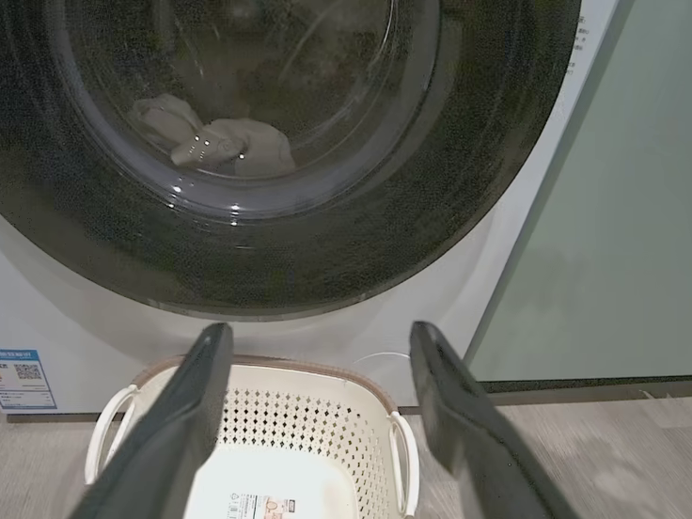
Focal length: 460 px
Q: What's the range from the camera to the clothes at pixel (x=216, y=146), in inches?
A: It's about 18.6in away.
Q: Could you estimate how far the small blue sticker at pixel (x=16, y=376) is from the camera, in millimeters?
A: I'd say 506mm.
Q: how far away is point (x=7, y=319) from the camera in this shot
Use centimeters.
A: Maybe 45.4cm.
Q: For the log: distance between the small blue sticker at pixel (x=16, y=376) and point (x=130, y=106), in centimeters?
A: roughly 33.9cm
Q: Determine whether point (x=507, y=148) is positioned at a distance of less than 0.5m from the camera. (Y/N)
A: Y
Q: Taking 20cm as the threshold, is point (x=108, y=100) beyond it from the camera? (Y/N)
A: Y
